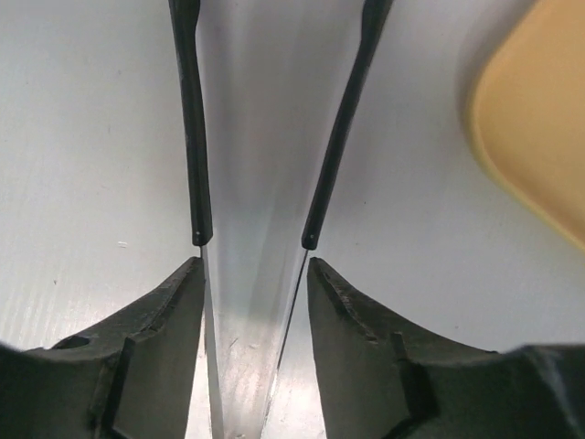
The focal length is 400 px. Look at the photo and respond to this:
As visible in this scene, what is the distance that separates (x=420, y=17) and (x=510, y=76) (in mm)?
44

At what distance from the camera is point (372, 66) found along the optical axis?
0.17 metres

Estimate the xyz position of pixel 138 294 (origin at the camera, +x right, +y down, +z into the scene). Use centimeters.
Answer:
(-6.9, 3.4, 17.0)

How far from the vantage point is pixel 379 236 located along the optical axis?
17.4 centimetres

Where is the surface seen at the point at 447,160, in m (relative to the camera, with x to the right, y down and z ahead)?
(0.065, -0.025, 0.173)

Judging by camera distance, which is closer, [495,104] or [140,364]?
[140,364]

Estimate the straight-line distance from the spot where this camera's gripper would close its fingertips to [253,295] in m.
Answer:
0.03

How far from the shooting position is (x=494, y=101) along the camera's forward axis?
169mm

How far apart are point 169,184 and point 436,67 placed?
0.403ft

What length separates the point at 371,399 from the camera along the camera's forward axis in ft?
0.23

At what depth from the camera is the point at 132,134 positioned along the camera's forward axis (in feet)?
0.54

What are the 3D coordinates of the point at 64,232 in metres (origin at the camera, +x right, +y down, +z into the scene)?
(-0.101, 0.006, 0.165)

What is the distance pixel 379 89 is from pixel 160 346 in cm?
13.6

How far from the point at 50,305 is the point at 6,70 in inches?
4.09

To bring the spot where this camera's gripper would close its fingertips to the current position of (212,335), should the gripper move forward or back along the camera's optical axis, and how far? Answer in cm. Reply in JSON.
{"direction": "forward", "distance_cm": 2.5}

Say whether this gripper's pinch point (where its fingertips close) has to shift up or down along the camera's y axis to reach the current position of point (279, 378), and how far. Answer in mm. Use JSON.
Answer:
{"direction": "down", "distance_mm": 55}

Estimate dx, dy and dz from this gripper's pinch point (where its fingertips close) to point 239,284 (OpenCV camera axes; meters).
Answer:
(-0.009, 0.012, 0.023)

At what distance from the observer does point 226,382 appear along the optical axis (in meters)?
0.18

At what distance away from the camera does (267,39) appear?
163mm

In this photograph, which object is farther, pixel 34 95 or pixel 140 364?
pixel 34 95

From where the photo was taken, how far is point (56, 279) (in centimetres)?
16.7

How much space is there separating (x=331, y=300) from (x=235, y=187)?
0.265 ft

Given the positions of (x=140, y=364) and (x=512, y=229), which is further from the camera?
(x=512, y=229)

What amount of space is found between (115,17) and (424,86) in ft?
0.43

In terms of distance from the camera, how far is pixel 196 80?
0.16 m
